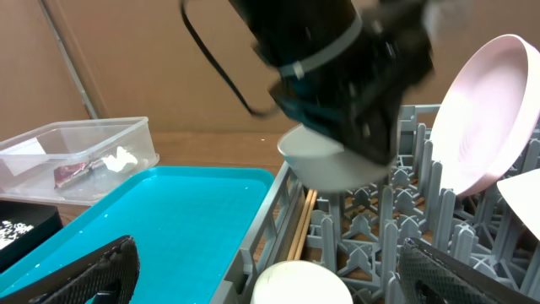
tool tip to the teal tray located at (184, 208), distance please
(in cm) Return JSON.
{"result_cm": 38.1}
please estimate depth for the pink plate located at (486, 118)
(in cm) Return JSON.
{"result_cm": 30.7}
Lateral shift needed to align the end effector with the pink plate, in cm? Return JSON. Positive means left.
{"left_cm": -24.6}
